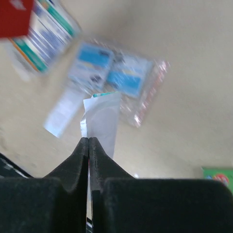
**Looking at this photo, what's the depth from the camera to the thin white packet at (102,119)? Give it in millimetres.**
Maybe 143 millimetres.

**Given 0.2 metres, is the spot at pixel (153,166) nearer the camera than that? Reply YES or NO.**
NO

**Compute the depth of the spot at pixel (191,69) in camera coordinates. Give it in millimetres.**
Looks like 270 millimetres.

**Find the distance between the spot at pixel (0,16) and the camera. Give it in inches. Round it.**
The depth is 6 inches.

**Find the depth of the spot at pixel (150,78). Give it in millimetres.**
It's roughly 279 millimetres from the lens.

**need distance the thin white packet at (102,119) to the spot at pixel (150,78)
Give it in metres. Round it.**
Roughly 0.15 metres.

